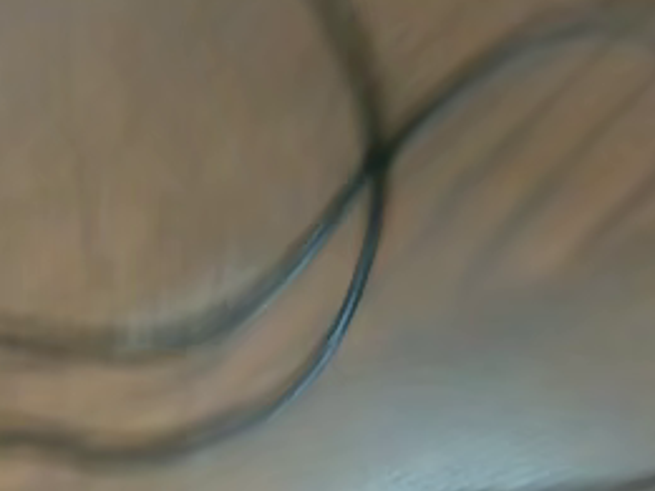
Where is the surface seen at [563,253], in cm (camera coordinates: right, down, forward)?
(8.5, 0.3, 29.4)

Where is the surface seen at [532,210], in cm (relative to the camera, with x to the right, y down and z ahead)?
(7.4, -1.2, 29.7)

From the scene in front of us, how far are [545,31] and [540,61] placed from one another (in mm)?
10

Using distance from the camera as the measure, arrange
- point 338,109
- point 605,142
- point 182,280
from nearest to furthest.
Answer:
point 605,142 < point 338,109 < point 182,280

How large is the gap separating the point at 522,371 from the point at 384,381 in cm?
5.4

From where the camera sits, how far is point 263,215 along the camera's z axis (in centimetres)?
33.0

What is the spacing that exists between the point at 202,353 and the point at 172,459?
5.0 centimetres

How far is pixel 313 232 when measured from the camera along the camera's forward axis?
0.324m

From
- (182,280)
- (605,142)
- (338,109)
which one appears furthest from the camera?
(182,280)

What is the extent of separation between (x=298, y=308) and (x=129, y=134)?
4.02 inches

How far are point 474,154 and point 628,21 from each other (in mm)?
68

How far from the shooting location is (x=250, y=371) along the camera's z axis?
335 millimetres

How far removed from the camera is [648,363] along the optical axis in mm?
286

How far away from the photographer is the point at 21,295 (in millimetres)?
369

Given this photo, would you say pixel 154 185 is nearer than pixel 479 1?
No

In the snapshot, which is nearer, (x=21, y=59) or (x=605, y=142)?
(x=605, y=142)

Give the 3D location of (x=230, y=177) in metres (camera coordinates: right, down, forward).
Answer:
(-0.039, -0.027, 0.333)

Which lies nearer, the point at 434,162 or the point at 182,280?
the point at 434,162

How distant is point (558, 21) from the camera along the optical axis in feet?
0.955

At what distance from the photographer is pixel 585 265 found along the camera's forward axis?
29.2cm

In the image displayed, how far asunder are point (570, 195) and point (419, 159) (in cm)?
5.7

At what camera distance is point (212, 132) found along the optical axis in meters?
0.335

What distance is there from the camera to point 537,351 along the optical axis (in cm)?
29.8
